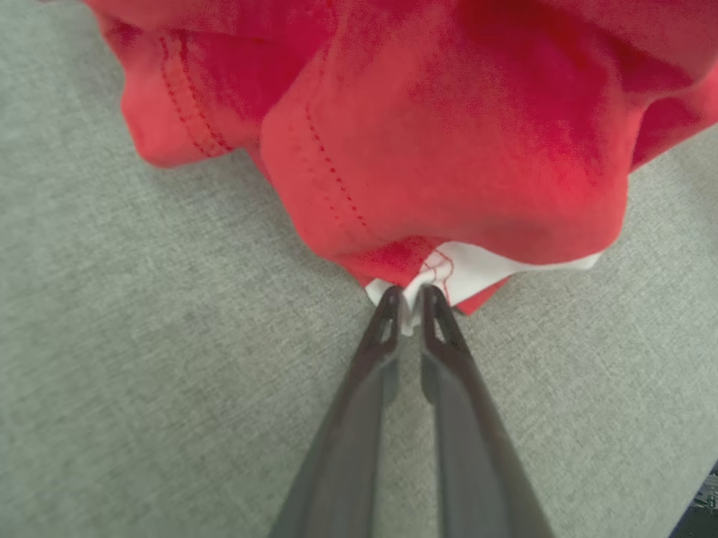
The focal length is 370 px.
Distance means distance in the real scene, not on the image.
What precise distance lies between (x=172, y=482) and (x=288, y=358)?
0.035 m

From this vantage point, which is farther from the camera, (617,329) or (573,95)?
(617,329)

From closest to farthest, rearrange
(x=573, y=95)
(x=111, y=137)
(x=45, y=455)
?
(x=573, y=95) < (x=45, y=455) < (x=111, y=137)

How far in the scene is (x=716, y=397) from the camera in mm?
121

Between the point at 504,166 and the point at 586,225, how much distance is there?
0.071ft

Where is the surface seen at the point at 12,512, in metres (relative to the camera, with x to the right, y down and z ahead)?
(-0.069, 0.049, 0.077)

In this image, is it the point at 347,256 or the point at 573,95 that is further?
the point at 347,256

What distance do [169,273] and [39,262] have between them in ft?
0.095

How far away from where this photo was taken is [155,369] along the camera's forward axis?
0.089 meters

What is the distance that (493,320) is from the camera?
0.109 metres

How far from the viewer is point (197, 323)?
0.309 feet

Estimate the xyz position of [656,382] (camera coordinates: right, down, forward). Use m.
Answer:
(0.103, 0.040, 0.116)

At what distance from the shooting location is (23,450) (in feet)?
0.265

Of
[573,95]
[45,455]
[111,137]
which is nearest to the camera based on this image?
[573,95]

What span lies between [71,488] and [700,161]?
0.261 meters

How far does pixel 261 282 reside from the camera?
100mm

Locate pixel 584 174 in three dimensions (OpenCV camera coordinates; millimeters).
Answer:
(39, -16, 59)

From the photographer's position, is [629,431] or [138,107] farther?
[629,431]

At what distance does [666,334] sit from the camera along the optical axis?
122 mm

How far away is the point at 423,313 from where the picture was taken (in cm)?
8.9

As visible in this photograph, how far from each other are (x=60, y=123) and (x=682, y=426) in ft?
0.718

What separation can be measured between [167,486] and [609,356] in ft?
0.426

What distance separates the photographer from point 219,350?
9.3 centimetres
